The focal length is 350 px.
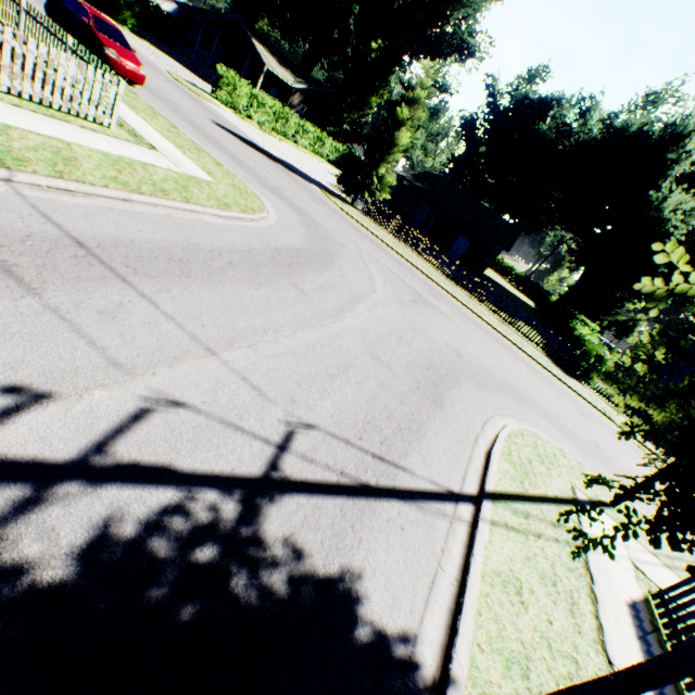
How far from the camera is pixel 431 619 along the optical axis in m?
3.71

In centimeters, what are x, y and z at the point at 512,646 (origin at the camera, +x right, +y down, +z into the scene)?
(183, 332, 386)

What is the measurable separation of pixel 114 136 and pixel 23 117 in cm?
226

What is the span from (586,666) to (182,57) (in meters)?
61.9

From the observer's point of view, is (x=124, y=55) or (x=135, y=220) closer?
(x=135, y=220)

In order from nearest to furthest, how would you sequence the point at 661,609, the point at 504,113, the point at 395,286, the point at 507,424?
the point at 661,609 < the point at 507,424 < the point at 395,286 < the point at 504,113

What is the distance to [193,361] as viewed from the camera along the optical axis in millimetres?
4672

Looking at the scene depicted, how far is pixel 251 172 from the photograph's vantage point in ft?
50.3

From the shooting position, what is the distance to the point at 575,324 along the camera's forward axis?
27234 mm

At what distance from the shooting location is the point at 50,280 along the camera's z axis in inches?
172

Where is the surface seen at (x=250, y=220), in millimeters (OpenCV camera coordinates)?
(-2865, -3729, 10242)

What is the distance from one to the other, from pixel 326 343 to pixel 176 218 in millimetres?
4420

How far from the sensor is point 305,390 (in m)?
5.52

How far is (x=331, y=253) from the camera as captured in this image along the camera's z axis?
12312mm

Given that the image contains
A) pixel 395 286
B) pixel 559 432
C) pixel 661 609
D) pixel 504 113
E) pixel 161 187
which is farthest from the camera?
pixel 504 113

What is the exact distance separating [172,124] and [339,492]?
51.2 feet

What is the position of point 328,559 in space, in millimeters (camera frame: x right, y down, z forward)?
(-196, 2188, 3582)

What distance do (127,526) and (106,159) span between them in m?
8.40

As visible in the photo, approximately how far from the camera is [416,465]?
222 inches

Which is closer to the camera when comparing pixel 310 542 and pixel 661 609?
pixel 310 542

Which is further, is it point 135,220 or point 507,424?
point 507,424

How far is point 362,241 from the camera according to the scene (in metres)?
16.9

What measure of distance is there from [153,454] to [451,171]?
2506 inches
